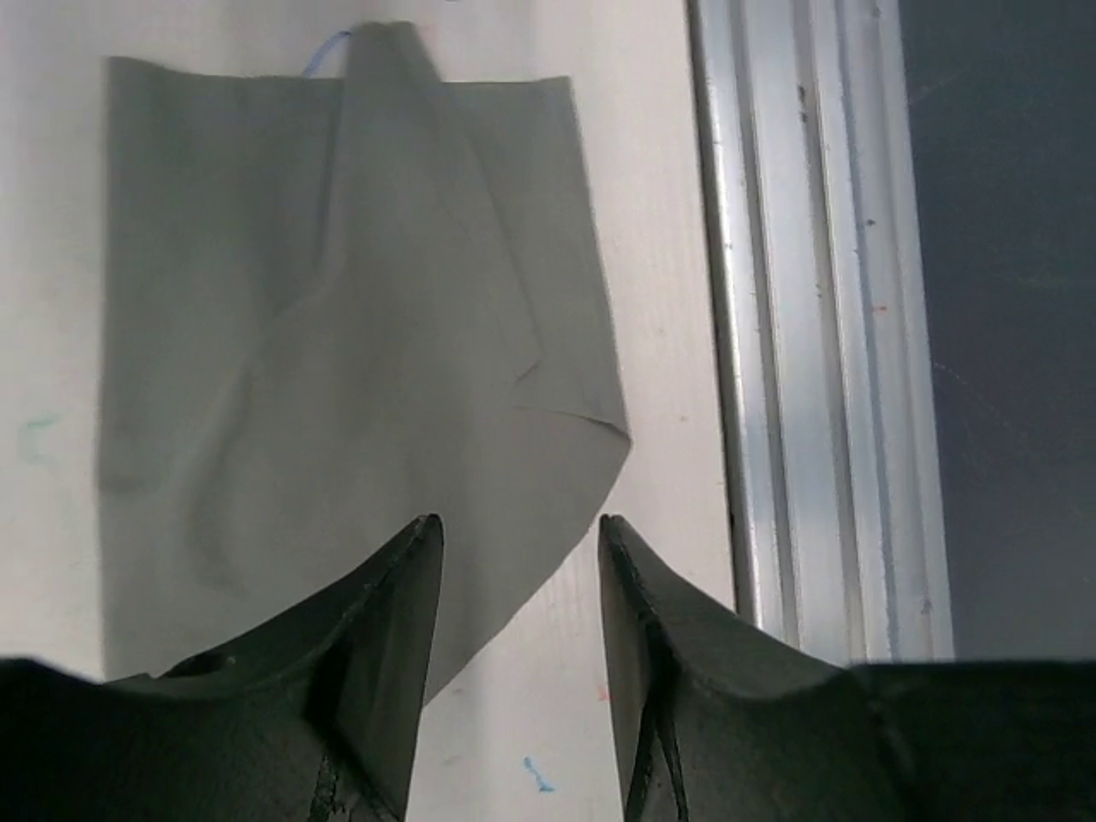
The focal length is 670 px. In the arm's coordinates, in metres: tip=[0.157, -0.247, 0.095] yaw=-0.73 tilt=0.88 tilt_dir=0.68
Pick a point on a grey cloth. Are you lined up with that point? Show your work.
Grey cloth: at (360, 329)
Spot straight below the gripper: (482, 492)
Offset right in the picture ~ -0.041 m
Offset up in the picture ~ 0.055 m
Picture right, in the arm's axes = (cos(yaw), sin(yaw)) = (cos(-0.73), sin(-0.73)) = (0.745, -0.667)
Picture up, in the arm's axes = (-sin(yaw), cos(yaw)) = (0.667, 0.745)
Move = offset right * picture right + offset up * picture up = -0.041 * (0.745, -0.667) + 0.055 * (0.667, 0.745) = (0.006, 0.068) m
New position = tip + move = (0.157, -0.247) + (0.006, 0.068) = (0.163, -0.179) m
Distance to move = sqrt(0.006**2 + 0.068**2) = 0.068 m
Lined up (within 0.02 m)? 0.068 >= 0.02, so no
